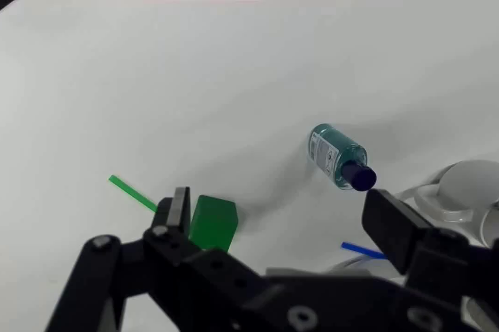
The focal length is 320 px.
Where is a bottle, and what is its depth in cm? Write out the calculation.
Location: (338, 154)
Edges: (325, 174), (357, 143)
Size in the image = √((357 − 325)² + (174 − 143)²) = 45 px
True size ≈ 4.6 cm
Distance = focal length × true size ÷ size in the image = 320 × 4.6 ÷ 45 = 32.7 cm
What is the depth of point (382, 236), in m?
0.150
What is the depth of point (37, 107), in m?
0.370
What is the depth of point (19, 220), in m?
0.426
